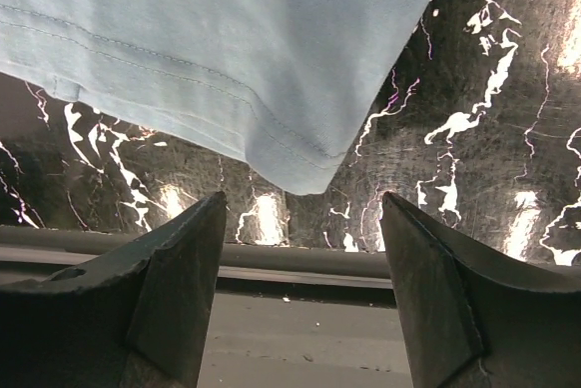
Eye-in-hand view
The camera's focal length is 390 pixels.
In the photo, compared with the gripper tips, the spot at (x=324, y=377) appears lower.
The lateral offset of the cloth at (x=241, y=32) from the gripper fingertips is 0.9 in left.
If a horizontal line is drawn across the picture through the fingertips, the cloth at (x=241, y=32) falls above it.
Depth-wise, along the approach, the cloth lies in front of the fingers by 1.8 in.
